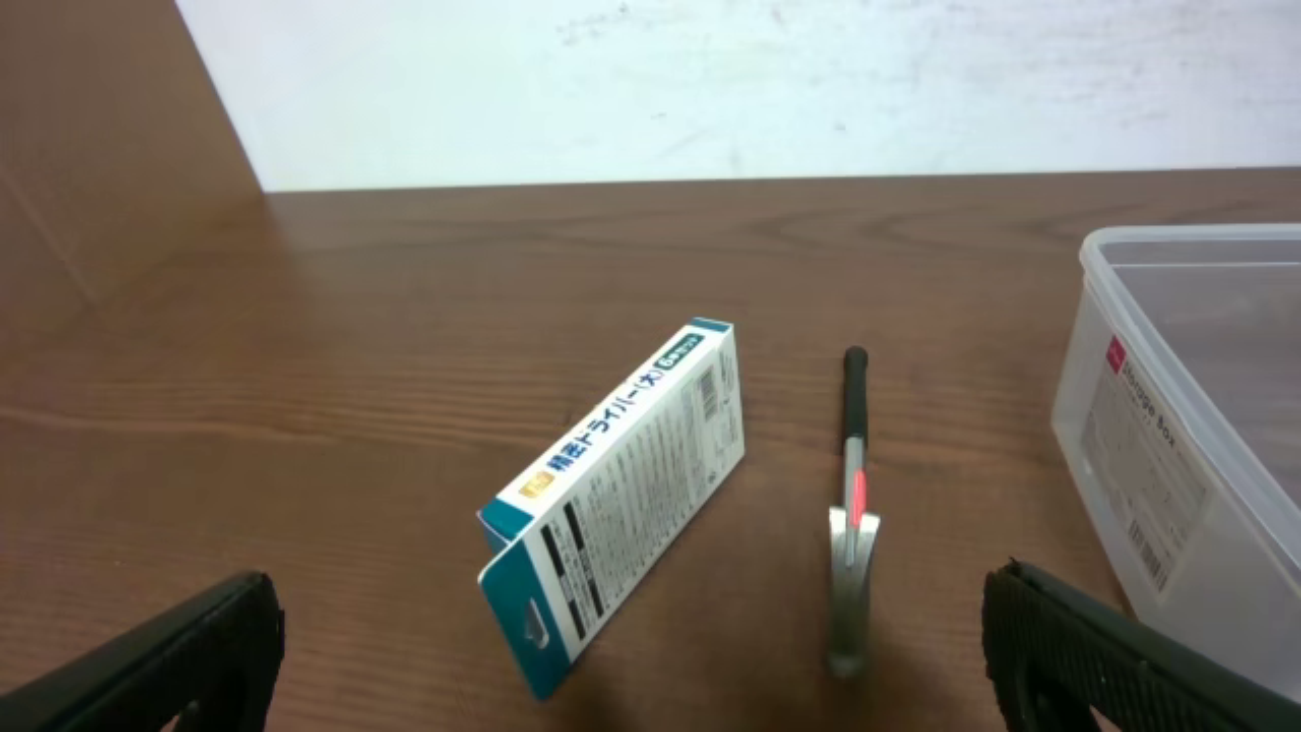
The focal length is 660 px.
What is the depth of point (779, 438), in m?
0.338
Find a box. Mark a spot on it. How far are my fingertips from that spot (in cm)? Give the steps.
Where the fingertips would meet: at (649, 600), depth ≈ 9.5 cm
Box: at (584, 519), depth ≈ 23.0 cm
Forward = object depth - fingertip depth = 23.0 - 9.5 = 13.5 cm
Right of the fingertips ≈ -2.4 cm
Down from the fingertips ≈ 1.9 cm
Straight-line distance = √(forward² + right² + down²) = √(13.5² + (-2.4)² + 1.9²) = 13.8 cm
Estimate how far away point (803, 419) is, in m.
0.347
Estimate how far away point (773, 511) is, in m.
0.302
